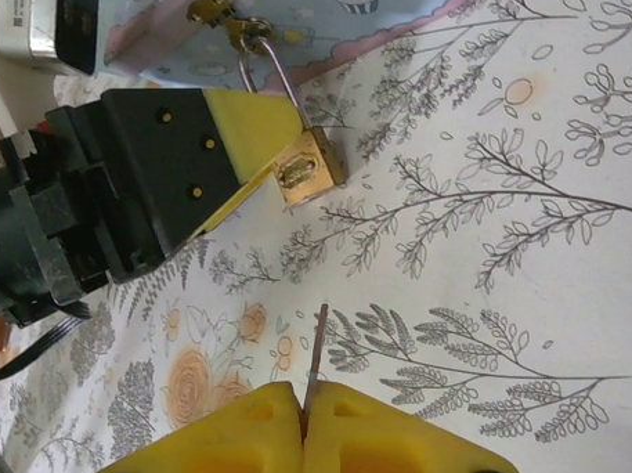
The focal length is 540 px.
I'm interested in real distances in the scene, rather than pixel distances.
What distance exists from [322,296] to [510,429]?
87 millimetres

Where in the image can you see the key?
(318, 353)

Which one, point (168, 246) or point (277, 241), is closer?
point (168, 246)

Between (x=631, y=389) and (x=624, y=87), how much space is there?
0.079 m

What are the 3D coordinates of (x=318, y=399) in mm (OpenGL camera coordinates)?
(0, -25, -85)

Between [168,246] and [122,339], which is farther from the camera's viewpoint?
[122,339]

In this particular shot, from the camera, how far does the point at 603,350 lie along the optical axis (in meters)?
0.137

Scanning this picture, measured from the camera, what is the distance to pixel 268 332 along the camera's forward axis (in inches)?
9.23

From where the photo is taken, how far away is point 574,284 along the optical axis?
0.479 ft

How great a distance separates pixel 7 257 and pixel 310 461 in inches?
6.65

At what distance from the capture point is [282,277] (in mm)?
237

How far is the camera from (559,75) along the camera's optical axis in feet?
0.534

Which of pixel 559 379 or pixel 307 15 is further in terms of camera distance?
pixel 307 15

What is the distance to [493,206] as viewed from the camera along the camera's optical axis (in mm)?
169

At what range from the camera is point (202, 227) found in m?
0.193

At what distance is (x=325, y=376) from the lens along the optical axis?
20.4 cm

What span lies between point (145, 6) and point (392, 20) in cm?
11.3

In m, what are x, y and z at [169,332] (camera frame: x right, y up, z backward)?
(-0.081, -0.053, -0.298)
